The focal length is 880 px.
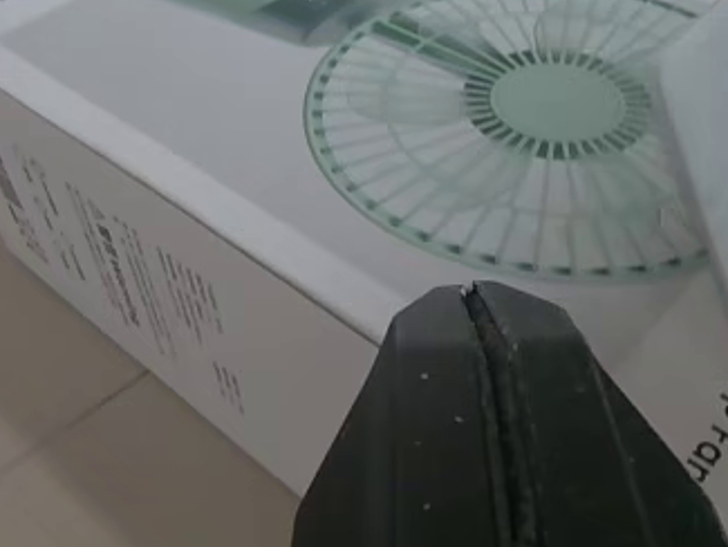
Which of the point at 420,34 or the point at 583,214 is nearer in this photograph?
the point at 583,214

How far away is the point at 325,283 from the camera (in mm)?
152

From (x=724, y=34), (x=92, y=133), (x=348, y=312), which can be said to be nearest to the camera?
(x=724, y=34)

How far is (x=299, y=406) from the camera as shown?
18.0cm

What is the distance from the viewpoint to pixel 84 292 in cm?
24.2

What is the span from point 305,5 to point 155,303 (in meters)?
0.081

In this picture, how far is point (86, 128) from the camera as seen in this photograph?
0.617 ft

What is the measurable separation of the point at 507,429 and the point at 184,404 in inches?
7.03

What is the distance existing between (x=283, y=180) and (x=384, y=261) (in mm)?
30

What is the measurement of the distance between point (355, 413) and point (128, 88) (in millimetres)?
146

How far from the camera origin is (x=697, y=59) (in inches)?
3.28

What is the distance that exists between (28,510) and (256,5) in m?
0.133

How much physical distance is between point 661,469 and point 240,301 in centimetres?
11.9

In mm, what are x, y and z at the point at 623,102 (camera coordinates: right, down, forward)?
(55, -36, 183)

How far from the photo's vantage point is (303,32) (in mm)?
210

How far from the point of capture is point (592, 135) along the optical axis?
17.5 cm

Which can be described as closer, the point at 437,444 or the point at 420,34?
the point at 437,444

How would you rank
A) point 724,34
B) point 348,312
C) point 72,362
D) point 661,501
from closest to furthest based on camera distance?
point 661,501 < point 724,34 < point 348,312 < point 72,362

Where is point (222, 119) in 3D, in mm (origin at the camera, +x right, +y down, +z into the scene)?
(-29, -32, 187)

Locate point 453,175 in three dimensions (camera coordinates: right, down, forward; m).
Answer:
(0.017, -0.019, 0.169)

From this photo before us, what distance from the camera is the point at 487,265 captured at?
0.152 metres

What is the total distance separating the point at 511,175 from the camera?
16.8 cm

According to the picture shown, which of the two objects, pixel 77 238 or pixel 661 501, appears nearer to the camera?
pixel 661 501
